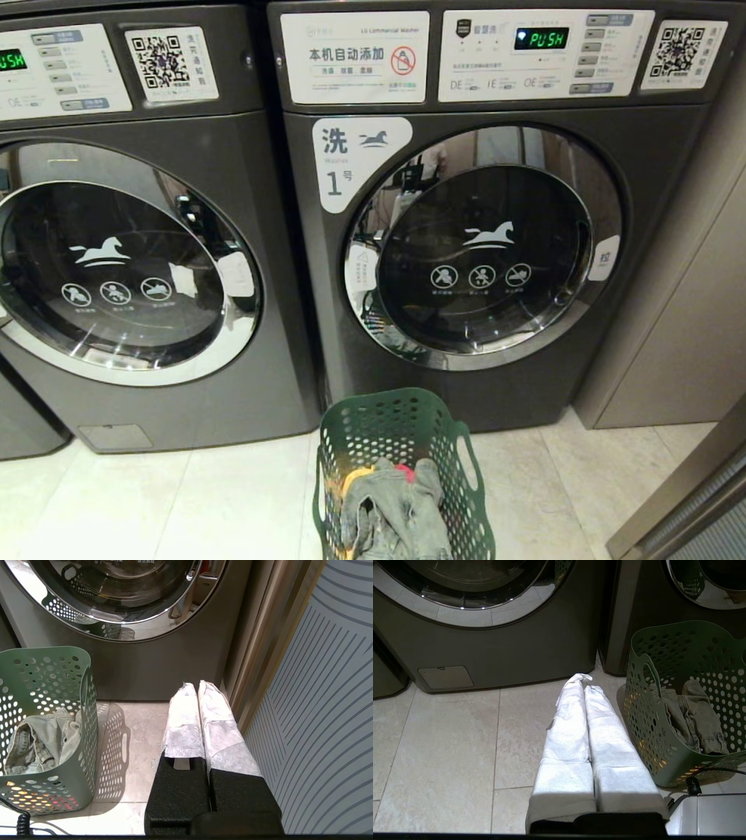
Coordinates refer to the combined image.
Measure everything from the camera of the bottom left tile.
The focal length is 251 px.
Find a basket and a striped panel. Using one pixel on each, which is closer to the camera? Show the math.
Basket: at (43, 672), depth ≈ 71.9 cm
Striped panel: at (354, 696), depth ≈ 28.6 cm
Depths: 28.6 < 71.9
Closer: striped panel
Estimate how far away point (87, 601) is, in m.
0.594
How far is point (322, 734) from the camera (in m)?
0.339
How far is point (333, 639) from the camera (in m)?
0.310
